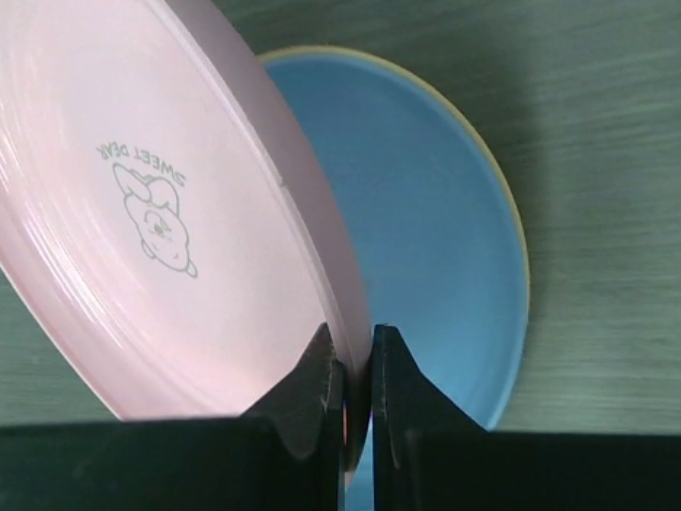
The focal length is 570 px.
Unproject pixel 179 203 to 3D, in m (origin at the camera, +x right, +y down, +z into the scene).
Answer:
(-0.048, -0.016, 0.174)

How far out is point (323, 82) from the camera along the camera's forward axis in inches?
9.56

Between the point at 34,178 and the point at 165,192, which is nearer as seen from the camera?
the point at 165,192

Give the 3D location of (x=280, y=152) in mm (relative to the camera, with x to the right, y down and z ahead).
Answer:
(-11, -19, 104)

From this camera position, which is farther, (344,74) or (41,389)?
(41,389)

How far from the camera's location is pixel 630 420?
0.222 meters

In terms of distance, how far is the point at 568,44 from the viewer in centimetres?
21.6

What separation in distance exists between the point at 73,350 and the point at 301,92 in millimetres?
146

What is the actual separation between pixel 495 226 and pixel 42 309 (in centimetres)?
18.7

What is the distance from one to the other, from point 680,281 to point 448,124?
107 mm

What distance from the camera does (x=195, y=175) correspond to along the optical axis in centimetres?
16.2

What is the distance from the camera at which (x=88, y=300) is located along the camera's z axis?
23.9 cm

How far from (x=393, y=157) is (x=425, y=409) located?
0.168 m

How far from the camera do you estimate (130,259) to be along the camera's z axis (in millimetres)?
212

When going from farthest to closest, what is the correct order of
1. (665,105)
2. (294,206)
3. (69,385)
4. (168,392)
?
1. (69,385)
2. (168,392)
3. (665,105)
4. (294,206)

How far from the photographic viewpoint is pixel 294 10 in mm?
270

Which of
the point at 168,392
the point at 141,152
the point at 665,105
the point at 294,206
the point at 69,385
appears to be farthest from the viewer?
the point at 69,385

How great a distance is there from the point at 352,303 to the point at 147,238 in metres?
0.108

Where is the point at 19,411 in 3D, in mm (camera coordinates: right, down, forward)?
(-228, 111, 413)

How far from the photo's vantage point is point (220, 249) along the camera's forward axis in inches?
6.74

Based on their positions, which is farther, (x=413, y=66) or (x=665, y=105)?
(x=413, y=66)

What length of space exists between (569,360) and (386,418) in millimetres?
174

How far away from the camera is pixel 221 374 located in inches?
8.10
